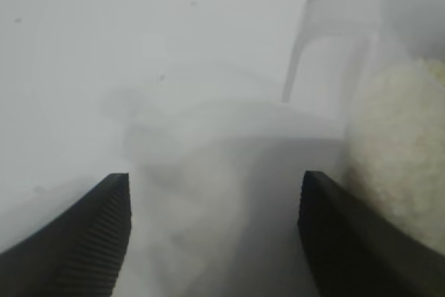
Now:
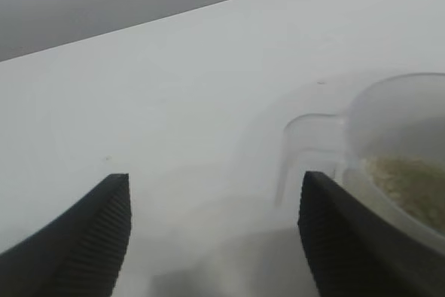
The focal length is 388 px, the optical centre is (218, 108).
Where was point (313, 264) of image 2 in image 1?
on the gripper
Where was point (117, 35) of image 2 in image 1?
out of view
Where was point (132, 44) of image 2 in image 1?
out of view
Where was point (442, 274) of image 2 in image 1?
on the gripper
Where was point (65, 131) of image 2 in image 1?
out of view
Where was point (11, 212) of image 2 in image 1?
[104, 35]
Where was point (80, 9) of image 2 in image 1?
out of view
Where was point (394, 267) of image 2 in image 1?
on the gripper
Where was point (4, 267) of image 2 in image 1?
on the gripper
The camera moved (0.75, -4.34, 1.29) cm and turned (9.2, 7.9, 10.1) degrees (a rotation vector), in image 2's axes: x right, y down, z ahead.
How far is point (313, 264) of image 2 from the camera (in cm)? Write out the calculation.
In image 1: it moves with the camera, so can't triangulate
Estimated depth ≈ 11.1 cm
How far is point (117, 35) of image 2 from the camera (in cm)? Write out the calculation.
In image 1: out of view, so can't triangulate
Estimated depth ≈ 32.3 cm
